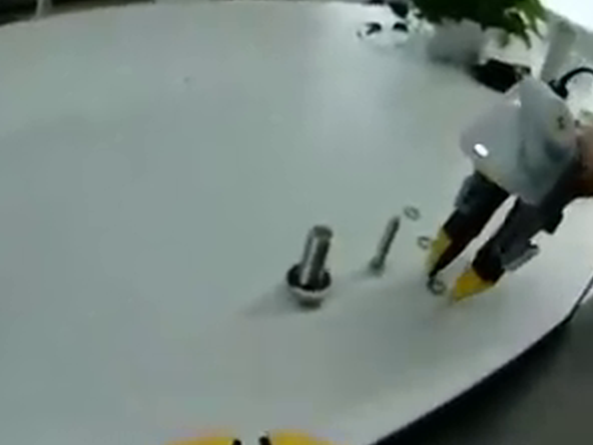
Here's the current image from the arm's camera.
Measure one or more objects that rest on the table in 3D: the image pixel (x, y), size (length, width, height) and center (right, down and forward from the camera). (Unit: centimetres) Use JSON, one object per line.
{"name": "small metal bolt", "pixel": [311, 269], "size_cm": [1.7, 1.6, 6.6], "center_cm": [1.1, 3.7, 32.8]}

